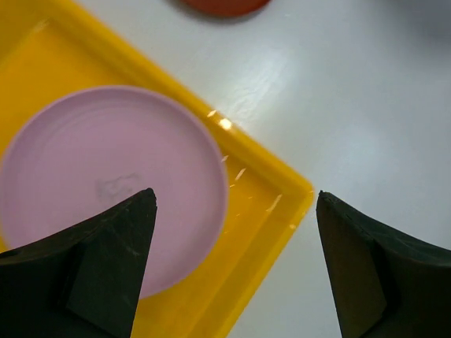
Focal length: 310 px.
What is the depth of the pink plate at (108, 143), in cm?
27.0
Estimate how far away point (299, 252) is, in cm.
39.6
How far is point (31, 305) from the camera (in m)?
0.064
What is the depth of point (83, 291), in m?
0.084
